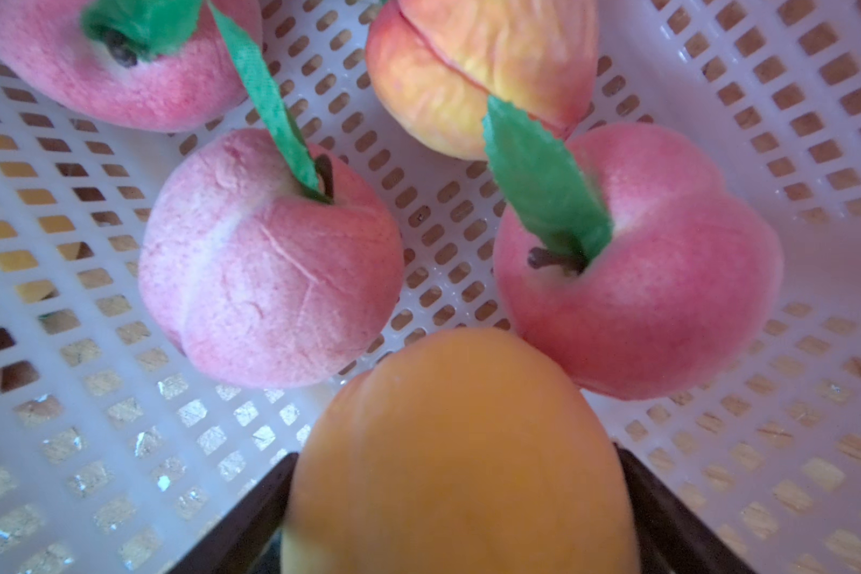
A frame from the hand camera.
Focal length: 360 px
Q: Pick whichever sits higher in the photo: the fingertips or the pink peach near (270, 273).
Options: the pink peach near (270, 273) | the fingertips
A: the pink peach near (270, 273)
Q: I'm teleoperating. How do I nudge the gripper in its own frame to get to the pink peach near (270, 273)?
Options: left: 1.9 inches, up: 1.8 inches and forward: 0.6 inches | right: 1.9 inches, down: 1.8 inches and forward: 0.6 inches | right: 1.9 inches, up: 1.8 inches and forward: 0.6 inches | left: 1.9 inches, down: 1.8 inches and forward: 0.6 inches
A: left: 1.9 inches, up: 1.8 inches and forward: 0.6 inches
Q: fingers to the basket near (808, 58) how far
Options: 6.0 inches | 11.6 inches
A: 6.0 inches
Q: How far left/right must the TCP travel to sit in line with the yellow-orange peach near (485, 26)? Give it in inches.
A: right: 0.2 inches
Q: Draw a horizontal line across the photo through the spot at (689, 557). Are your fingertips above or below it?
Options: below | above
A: above
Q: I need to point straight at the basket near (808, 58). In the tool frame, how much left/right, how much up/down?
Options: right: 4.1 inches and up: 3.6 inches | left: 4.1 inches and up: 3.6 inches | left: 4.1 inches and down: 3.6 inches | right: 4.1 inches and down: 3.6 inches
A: right: 4.1 inches and up: 3.6 inches
